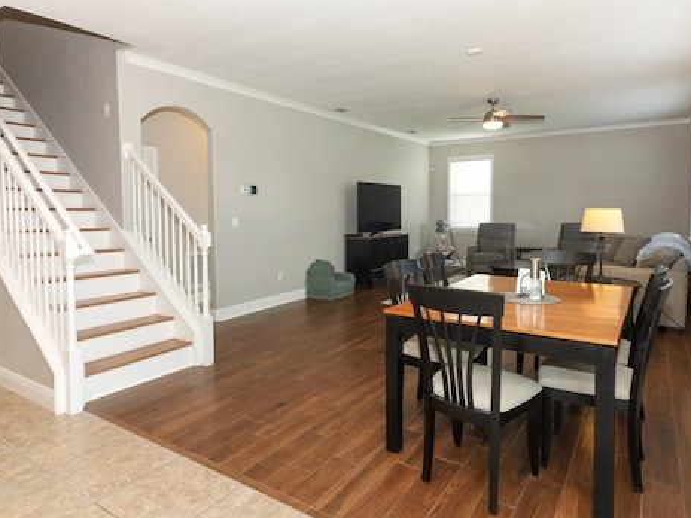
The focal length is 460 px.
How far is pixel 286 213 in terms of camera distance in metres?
6.28

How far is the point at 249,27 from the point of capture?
3.56m

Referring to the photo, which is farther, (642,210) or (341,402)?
(642,210)

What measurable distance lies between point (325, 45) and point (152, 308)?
2749mm

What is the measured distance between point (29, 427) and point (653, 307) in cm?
346

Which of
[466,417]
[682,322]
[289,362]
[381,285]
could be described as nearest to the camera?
[466,417]

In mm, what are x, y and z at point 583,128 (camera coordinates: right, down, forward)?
(4240, -2332, 8135)

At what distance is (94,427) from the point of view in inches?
112

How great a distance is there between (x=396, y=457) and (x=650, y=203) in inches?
294

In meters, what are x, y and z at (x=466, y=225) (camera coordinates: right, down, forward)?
(2.55, -0.71, 9.67)

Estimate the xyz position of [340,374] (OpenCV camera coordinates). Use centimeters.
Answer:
(-4, 90, 370)

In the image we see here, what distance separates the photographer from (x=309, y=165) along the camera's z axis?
660 cm

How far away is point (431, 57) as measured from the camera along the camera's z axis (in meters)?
4.23

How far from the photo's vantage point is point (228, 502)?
7.04ft

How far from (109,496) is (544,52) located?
4.58 m

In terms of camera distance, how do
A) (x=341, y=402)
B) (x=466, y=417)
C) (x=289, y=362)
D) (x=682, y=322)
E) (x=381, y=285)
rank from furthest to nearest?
(x=381, y=285), (x=682, y=322), (x=289, y=362), (x=341, y=402), (x=466, y=417)

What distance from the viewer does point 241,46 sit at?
3999 mm

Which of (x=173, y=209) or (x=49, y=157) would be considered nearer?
(x=173, y=209)

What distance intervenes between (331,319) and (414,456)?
303 centimetres

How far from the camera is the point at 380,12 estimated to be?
3254 millimetres

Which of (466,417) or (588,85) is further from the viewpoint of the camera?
(588,85)

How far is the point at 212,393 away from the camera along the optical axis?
132 inches

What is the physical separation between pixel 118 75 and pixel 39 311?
233cm
